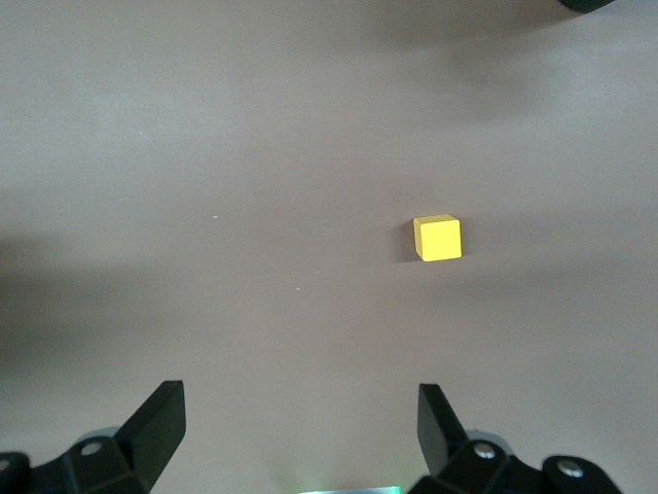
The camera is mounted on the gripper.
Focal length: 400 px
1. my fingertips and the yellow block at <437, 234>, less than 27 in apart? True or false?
true
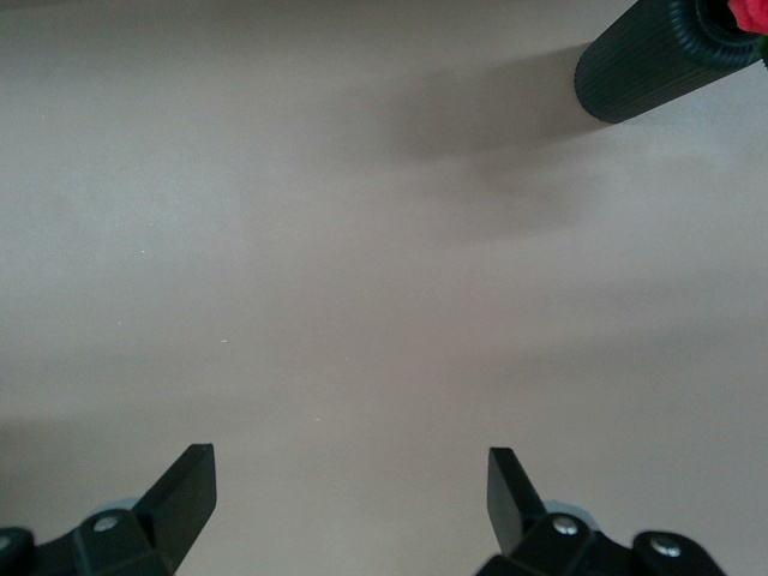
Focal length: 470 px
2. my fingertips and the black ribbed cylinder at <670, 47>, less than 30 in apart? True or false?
true
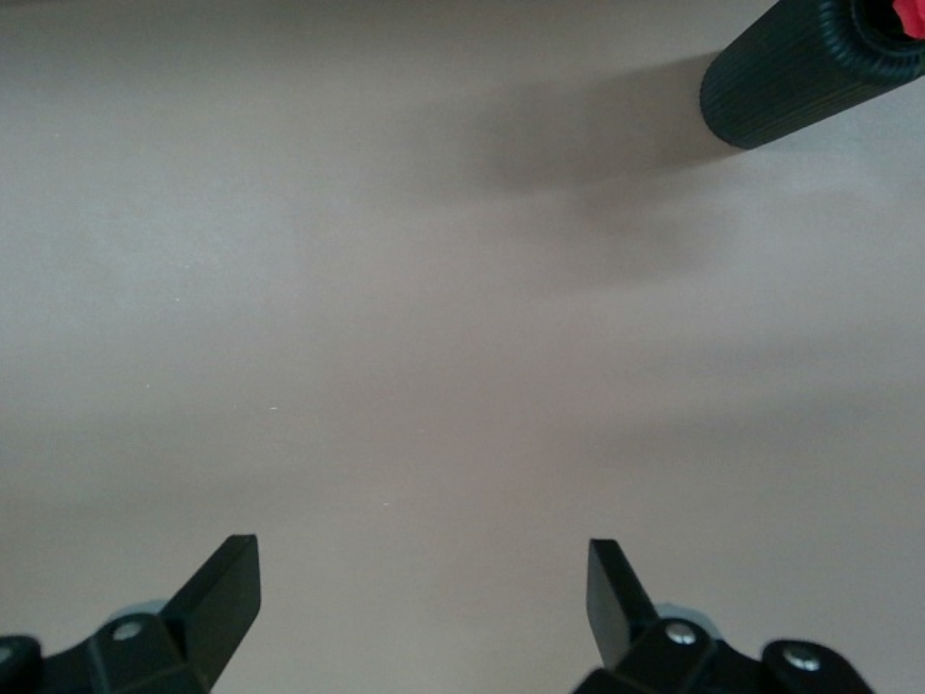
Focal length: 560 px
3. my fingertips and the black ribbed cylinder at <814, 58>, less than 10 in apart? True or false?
false
